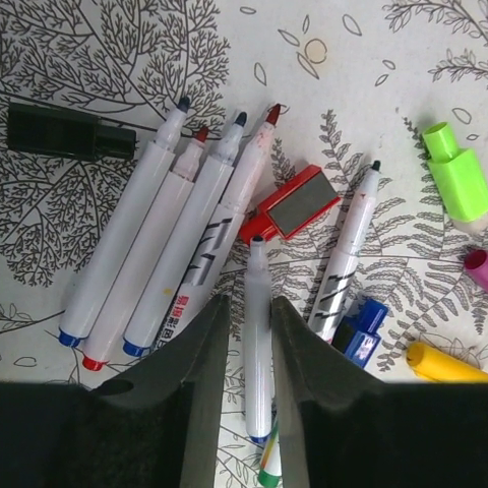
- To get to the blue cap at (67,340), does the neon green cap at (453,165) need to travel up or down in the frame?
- Down
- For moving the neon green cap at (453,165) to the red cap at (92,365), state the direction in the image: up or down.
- Down
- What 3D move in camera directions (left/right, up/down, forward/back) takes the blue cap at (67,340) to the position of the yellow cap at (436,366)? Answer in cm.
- 13.2 cm right, 1.7 cm down, 3.3 cm forward
